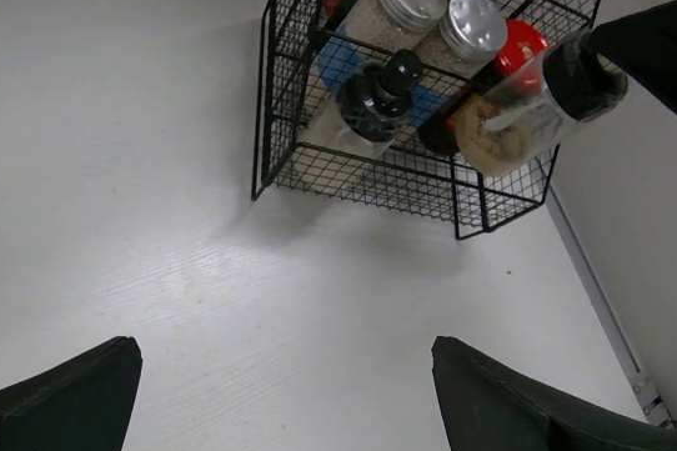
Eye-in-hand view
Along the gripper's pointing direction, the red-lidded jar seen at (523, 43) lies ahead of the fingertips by 343 millimetres.
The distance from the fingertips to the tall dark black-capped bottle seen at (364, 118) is 261 millimetres.
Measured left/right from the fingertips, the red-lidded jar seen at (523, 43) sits 194 millimetres to the right.
